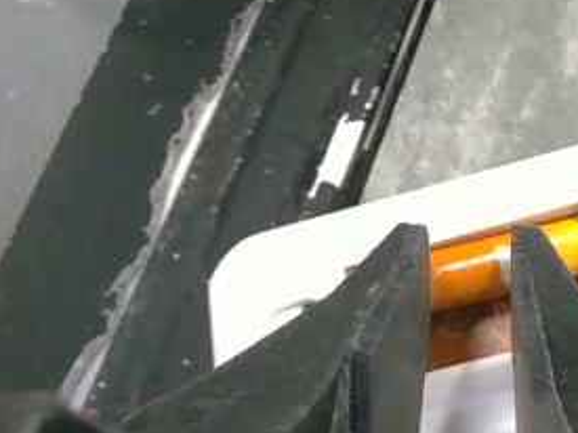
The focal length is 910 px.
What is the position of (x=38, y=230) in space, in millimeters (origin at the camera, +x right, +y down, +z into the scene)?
(-96, 4, 396)

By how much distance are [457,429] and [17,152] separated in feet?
0.984

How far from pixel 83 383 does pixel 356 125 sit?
5.67 inches

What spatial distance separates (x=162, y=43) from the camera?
0.408 m

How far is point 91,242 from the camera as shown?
0.390m

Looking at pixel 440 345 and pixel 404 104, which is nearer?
pixel 440 345

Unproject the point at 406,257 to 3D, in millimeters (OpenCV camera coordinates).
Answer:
(16, 6, 127)

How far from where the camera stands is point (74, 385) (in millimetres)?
377

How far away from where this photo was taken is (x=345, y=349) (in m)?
0.095

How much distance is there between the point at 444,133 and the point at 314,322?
286 millimetres

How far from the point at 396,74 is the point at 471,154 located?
0.049m

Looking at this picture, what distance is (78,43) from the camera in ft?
1.366

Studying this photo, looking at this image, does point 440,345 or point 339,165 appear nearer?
point 440,345

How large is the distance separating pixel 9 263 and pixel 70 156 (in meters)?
0.048

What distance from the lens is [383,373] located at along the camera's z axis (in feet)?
0.321

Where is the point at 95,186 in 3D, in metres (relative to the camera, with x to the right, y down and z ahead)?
(-0.075, -0.013, 0.396)

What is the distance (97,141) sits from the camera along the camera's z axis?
0.401 m

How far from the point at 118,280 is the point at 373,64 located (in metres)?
0.134

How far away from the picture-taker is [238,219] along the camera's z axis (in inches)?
15.12

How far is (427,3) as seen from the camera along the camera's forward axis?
396mm
